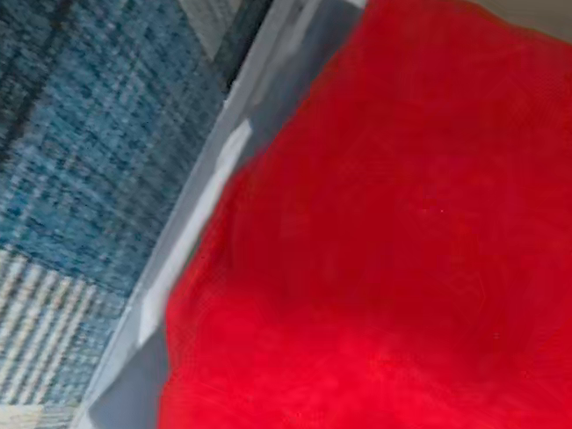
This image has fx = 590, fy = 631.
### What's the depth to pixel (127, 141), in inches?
11.9 in

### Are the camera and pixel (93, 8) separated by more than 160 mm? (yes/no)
yes

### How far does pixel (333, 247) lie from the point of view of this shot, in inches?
6.6 in

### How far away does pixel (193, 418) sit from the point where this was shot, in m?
0.166 m

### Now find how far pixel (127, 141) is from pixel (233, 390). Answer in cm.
17.2 cm

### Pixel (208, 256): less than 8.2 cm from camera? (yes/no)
no

